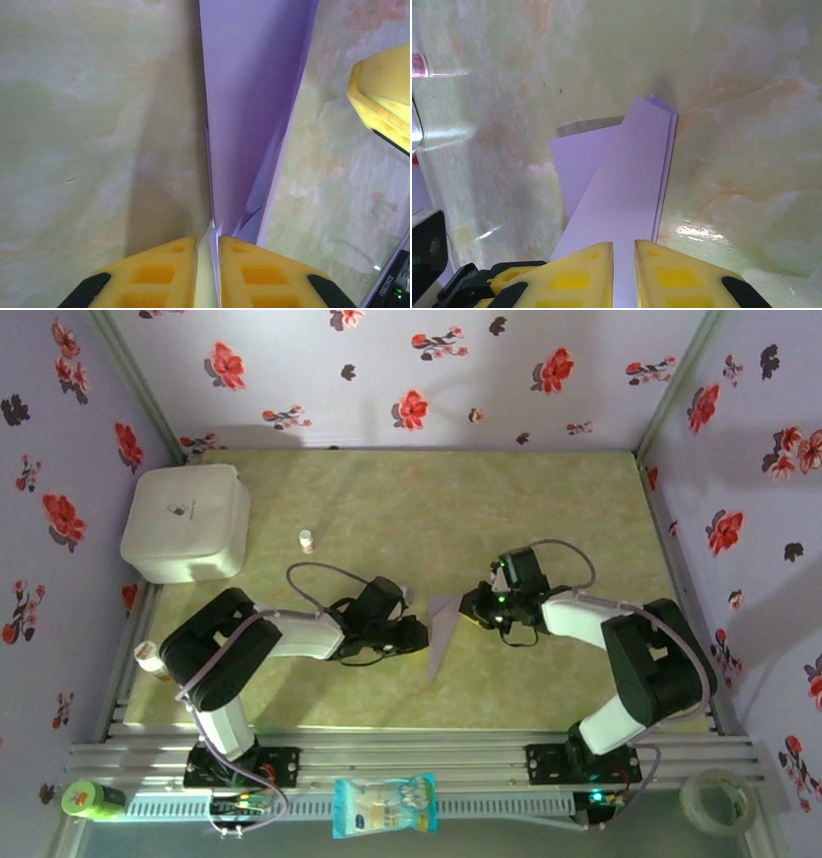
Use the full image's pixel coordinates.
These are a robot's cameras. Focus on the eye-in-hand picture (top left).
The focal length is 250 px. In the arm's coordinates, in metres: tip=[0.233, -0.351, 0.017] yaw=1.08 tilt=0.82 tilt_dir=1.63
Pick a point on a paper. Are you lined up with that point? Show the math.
Paper: pixel (250, 96)
Where the gripper would land if it went straight down: (201, 229)
Gap right in the image ≈ 0.025 m
Gap up in the image ≈ 0.052 m
Image right, in the arm's axes = (cos(yaw), sin(yaw)) = (cos(1.08), sin(1.08)) = (0.471, 0.882)
Image up, in the arm's axes = (-sin(yaw), cos(yaw)) = (-0.882, 0.471)
Move = gap right × image right + gap up × image up = 0.025 × (0.471, 0.882) + 0.052 × (-0.882, 0.471) = (-0.034, 0.047) m
New position = tip + move = (0.233, -0.351) + (-0.034, 0.047) = (0.199, -0.304) m
Length of the move = √((-0.034)² + 0.047²) = 0.058 m
Lined up (within 0.02 m)? 0.058 ≥ 0.02, so no
